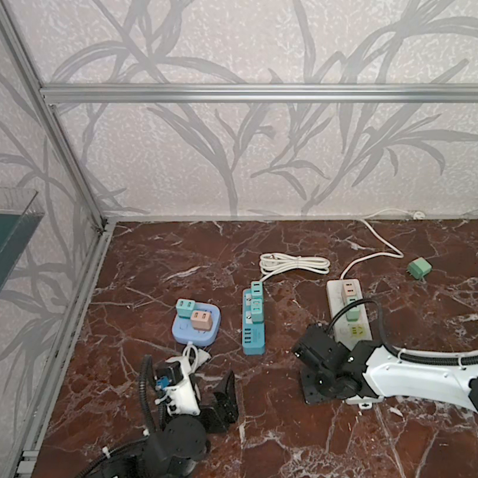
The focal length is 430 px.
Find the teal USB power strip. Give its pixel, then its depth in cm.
(253, 299), 98.6 cm
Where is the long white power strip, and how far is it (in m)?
(348, 317), 0.997 m
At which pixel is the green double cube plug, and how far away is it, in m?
(419, 267), 1.107 m
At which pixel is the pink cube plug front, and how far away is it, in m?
(201, 319), 0.948 m
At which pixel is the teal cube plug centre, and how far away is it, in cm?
(184, 307), 97.3 cm
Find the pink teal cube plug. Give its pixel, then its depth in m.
(350, 287), 1.003 m
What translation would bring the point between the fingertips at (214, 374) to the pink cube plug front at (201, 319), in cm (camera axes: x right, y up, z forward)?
-5.6, 7.6, 16.4
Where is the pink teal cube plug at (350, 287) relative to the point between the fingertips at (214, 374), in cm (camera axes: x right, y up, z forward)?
27.9, 14.2, 21.9
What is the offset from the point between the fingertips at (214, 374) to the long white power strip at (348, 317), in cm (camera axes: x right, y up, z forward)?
27.3, 7.3, 21.3
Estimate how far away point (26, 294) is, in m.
0.96
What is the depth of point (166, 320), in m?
1.04
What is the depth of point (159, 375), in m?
0.65
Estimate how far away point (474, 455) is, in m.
0.84
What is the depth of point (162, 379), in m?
0.65
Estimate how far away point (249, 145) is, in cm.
110.7
